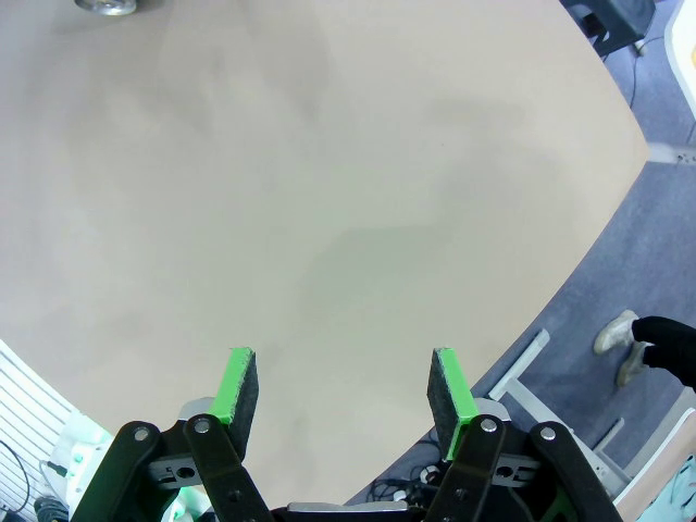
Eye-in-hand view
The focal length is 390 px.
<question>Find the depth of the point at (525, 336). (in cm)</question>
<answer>138.2 centimetres</answer>
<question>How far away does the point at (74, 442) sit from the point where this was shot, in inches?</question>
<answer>16.3 inches</answer>
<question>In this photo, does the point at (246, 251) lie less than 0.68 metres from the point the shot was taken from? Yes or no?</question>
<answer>Yes</answer>
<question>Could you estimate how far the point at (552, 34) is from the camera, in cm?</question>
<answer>29.0 centimetres</answer>
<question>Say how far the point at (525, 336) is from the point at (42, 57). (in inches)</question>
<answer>60.9 inches</answer>
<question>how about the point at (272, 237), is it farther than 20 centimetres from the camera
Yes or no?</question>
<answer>Yes</answer>
